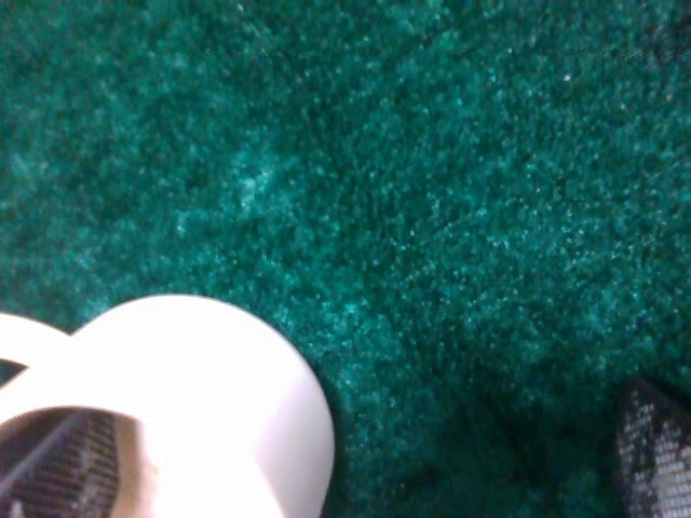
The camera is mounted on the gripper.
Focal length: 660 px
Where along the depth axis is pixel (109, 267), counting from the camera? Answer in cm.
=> 12.9 cm
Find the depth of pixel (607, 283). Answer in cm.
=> 12.7 cm
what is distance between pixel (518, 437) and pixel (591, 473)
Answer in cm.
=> 1.7 cm
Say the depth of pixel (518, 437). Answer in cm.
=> 13.4 cm
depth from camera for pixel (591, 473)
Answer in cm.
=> 13.5 cm
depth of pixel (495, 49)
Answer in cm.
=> 11.9 cm
